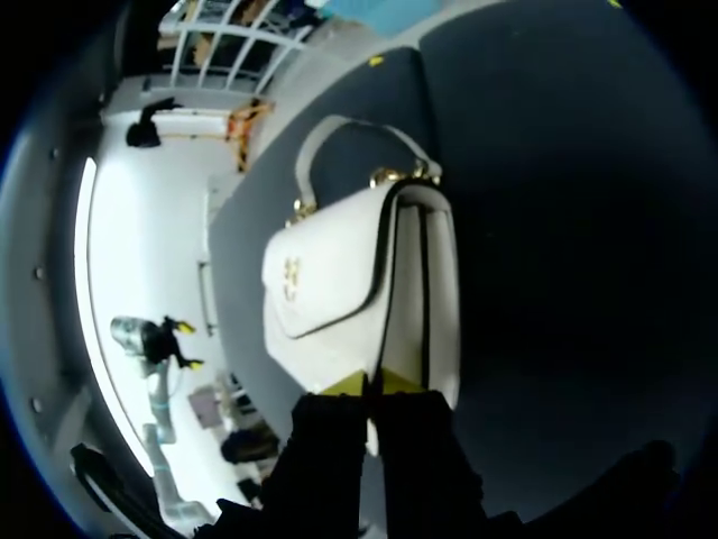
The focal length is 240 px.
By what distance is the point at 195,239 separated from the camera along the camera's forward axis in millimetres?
2193

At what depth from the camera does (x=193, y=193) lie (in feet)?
6.931

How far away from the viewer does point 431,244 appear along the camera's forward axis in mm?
131

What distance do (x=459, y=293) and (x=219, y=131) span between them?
3.535 m

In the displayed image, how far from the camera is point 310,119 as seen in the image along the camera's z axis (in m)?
0.251

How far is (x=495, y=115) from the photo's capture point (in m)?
0.108

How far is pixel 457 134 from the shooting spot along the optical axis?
130mm

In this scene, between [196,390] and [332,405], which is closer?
[332,405]

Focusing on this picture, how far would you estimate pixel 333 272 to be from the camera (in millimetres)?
128

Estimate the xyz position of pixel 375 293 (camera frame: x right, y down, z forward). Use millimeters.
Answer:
(2, 7, 109)

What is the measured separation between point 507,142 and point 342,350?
0.157 meters

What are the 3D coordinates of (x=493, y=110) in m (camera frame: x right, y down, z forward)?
(0.078, -0.107, 0.109)

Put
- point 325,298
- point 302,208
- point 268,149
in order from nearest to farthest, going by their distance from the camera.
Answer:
point 325,298, point 302,208, point 268,149

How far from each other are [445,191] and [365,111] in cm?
12.1

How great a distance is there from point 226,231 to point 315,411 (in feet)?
2.453

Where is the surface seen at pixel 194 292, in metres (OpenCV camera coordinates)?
(-2.019, 0.156, 2.211)

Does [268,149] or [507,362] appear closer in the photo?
[507,362]

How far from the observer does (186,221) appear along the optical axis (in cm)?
208.9

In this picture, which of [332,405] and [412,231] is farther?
[412,231]

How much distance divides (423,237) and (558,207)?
81mm

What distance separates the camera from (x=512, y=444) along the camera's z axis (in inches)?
4.58

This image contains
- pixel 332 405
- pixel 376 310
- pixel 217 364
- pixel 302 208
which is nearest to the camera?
pixel 332 405

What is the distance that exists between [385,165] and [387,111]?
2.06 inches
